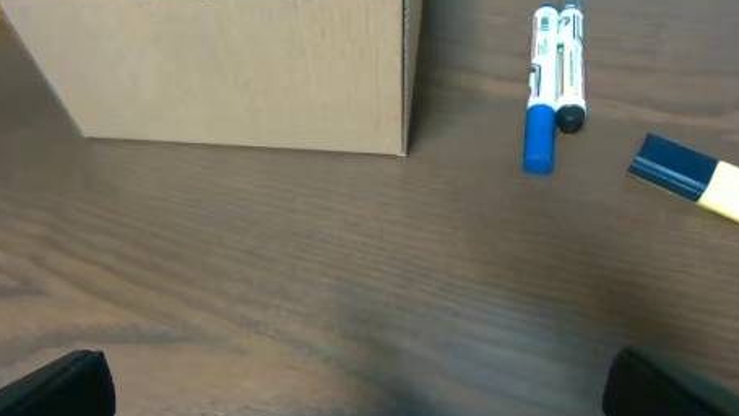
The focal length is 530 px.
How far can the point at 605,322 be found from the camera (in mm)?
223

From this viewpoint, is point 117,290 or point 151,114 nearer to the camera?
point 117,290

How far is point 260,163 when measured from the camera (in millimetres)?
286

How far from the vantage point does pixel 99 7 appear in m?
0.219

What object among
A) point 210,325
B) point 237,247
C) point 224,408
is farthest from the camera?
point 237,247

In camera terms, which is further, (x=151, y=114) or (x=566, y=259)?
(x=151, y=114)

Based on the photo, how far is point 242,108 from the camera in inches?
10.35

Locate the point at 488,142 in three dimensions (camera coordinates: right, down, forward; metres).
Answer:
(0.064, -0.036, 0.288)

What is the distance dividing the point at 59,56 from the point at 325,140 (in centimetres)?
13.6

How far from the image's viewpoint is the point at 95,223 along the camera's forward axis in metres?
0.266

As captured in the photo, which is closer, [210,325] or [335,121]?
[210,325]

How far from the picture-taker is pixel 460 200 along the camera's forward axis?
0.265 meters

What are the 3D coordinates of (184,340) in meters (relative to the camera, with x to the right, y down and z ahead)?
(-0.080, 0.057, 0.226)

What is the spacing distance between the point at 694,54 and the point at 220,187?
29.5 cm

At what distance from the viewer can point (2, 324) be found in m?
0.234

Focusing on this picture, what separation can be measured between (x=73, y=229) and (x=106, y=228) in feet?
0.056

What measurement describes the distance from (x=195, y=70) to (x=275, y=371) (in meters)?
0.141

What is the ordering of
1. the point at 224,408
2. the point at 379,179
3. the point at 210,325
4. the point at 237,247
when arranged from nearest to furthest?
the point at 224,408 < the point at 210,325 < the point at 237,247 < the point at 379,179

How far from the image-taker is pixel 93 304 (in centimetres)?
23.8

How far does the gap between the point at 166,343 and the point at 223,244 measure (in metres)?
0.053

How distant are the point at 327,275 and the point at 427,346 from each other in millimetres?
56

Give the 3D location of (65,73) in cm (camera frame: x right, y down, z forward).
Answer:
(-15.2, -6.7, 25.5)

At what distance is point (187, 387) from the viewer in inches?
8.41
